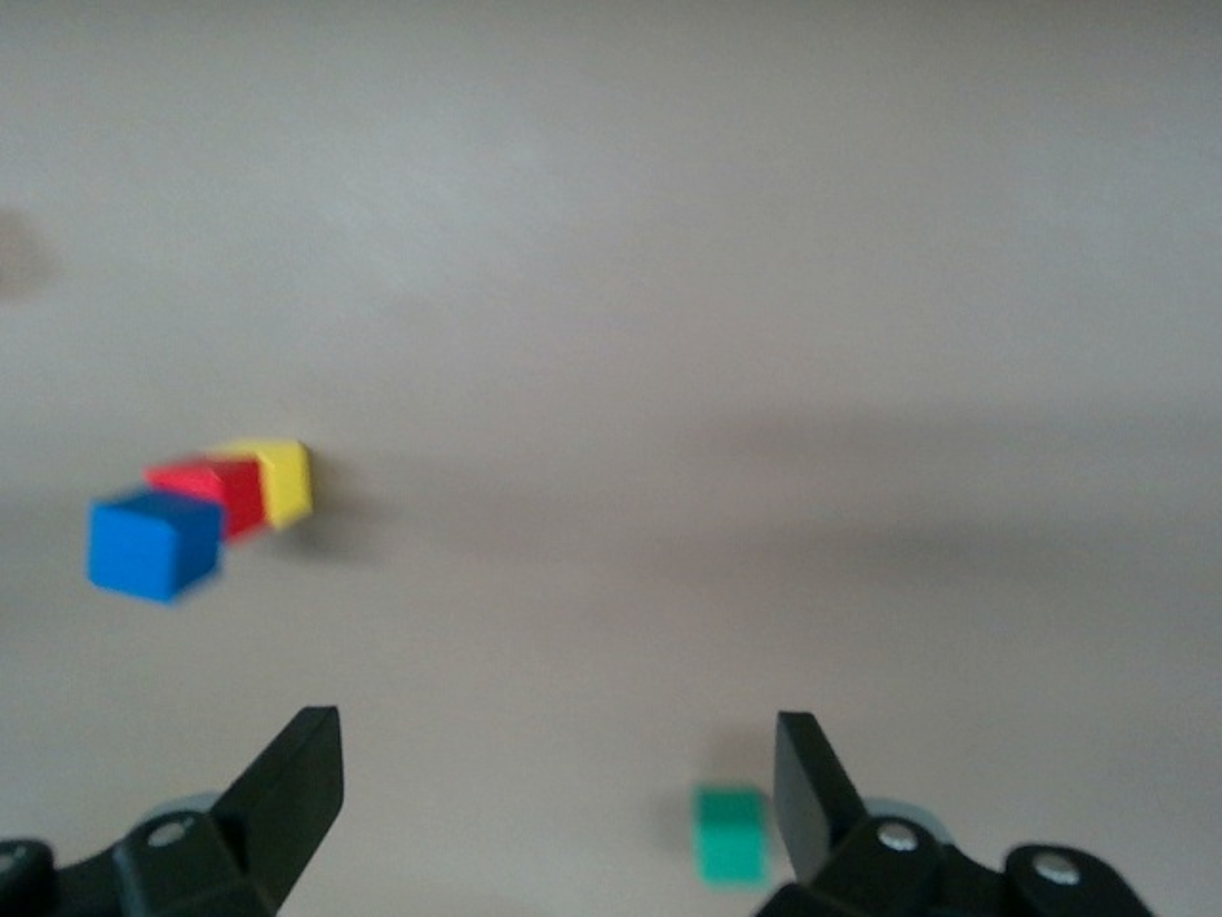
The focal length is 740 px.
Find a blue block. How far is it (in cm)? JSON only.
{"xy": [155, 539], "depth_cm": 40.9}
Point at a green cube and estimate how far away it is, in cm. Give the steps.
Pixel: (732, 822)
Endpoints: (695, 835), (764, 835)
Size in the image = 764 - 695 = 69 px
Actual size: about 4.9 cm
Distance from the camera = focal length * actual size / size in the image = 740 * 4.9 / 69 = 52.6 cm
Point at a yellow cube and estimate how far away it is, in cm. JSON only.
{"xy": [281, 457], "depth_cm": 51.4}
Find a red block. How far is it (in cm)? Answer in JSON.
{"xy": [226, 482], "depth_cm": 45.5}
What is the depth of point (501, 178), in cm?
48.8
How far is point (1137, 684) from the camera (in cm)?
52.4
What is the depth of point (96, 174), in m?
0.513
